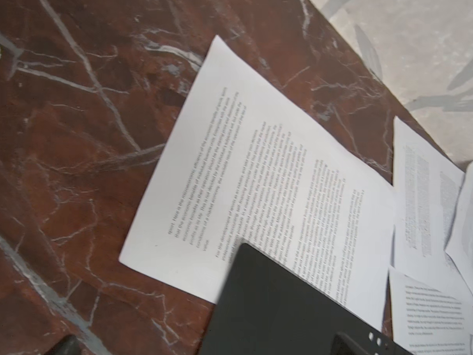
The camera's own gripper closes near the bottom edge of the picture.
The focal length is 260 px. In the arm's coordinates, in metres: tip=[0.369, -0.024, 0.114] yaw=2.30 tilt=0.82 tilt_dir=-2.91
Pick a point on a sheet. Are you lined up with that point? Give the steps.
Sheet: at (256, 177)
Spot straight below the gripper: (135, 311)
Error right in the image ≈ 0.107 m
Error up in the image ≈ 0.104 m
Image right, in the arm's axes = (cos(yaw), sin(yaw)) = (cos(2.30), sin(2.30)) = (-0.666, 0.746)
Image up, in the arm's axes = (-sin(yaw), cos(yaw)) = (-0.746, -0.666)
Move = error right * image right + error up * image up = 0.107 * (-0.666, 0.746) + 0.104 * (-0.746, -0.666) = (-0.149, 0.011) m
New position = tip + move = (0.369, -0.024) + (-0.149, 0.011) = (0.220, -0.013) m
Length of the move = sqrt((-0.149)^2 + 0.011^2) = 0.149 m
Lined up (within 0.02 m)? 0.149 >= 0.02, so no
